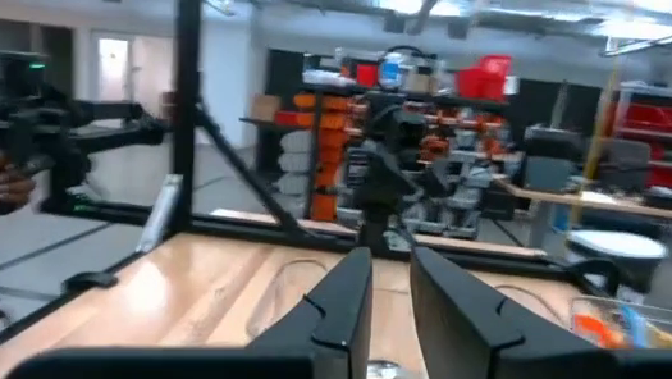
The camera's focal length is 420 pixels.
depth reading for the spot at (590, 146): 8.2 ft
depth reading for the spot at (298, 307): 0.2 ft
depth reading for the spot at (181, 73): 2.3 ft
depth reading for the spot at (101, 33): 15.6 ft
depth reading for the spot at (82, 85): 15.7 ft
depth reading for the spot at (639, 255): 5.9 ft
the spot at (438, 229) observed depth: 7.4 ft
